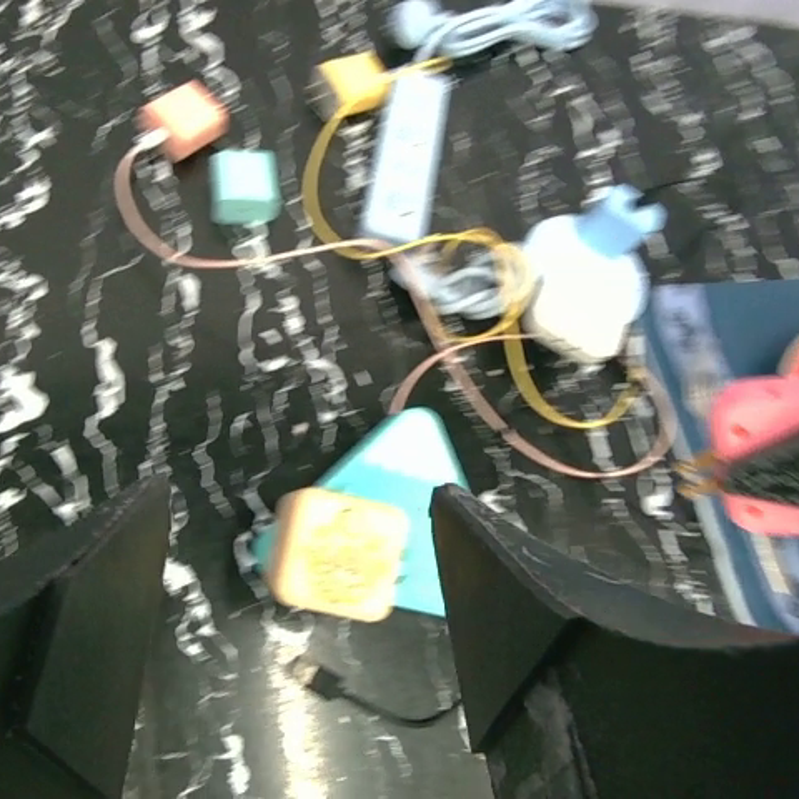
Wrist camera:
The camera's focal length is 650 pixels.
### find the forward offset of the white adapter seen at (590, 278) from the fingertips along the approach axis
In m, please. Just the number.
0.300

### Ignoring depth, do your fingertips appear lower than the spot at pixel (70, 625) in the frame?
no

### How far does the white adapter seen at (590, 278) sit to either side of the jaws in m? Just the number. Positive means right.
0.204

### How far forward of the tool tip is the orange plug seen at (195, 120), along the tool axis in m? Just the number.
0.372

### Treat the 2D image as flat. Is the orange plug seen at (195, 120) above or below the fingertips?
above

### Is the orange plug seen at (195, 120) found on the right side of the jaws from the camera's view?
no

